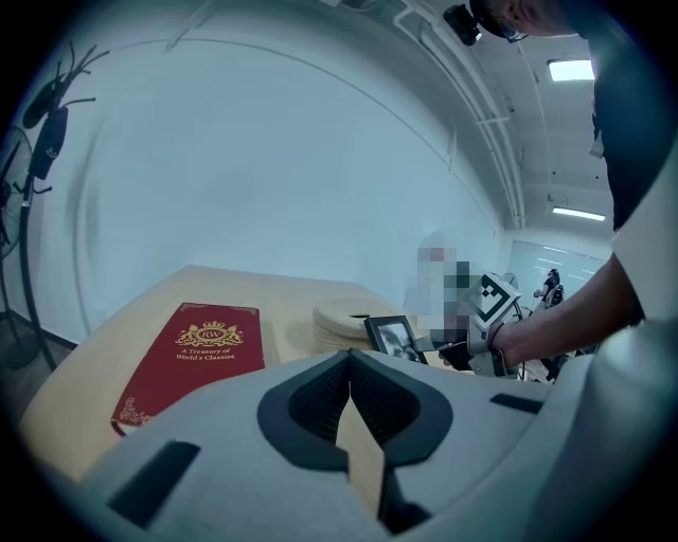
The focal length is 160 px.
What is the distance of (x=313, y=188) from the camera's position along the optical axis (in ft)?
2.696

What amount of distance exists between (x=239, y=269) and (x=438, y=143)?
6.669 ft

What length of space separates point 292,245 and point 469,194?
7.643ft

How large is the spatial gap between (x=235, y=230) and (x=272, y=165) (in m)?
0.376

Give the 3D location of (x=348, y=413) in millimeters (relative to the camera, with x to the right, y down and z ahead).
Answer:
(7, 203, 183)

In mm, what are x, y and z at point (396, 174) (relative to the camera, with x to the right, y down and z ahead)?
(402, -732, 1065)

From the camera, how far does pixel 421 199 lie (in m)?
1.243

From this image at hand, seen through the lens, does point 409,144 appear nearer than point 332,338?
No

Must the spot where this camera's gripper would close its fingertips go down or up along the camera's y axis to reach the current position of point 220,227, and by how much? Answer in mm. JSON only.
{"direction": "up", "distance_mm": 266}

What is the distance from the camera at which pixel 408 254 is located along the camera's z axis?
1.300 m

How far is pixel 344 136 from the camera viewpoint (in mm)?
816

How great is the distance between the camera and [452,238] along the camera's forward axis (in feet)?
4.239

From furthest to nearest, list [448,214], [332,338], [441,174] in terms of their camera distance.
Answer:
[448,214] → [441,174] → [332,338]

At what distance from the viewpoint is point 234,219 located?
2.204 feet

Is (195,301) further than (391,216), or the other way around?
(391,216)

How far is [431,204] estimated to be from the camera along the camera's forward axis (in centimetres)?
132.6

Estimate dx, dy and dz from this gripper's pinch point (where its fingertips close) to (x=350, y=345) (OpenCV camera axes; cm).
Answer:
(0.5, 8.8, 17.6)

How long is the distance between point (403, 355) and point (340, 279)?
80.0cm

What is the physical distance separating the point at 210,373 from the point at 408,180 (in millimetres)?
1475

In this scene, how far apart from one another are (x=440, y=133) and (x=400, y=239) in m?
1.325

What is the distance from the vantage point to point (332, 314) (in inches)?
11.72

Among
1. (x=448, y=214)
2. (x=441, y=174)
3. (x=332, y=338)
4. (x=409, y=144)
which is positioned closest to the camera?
(x=332, y=338)

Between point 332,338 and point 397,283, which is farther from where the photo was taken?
point 397,283

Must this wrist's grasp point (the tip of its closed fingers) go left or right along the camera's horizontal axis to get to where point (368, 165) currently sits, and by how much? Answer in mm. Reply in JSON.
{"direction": "right", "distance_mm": 157}

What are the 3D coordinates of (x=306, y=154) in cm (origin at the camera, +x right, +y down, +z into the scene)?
(-20.0, -64.2, 75.0)

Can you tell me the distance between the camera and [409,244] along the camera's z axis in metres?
1.282

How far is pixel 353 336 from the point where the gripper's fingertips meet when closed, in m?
0.180
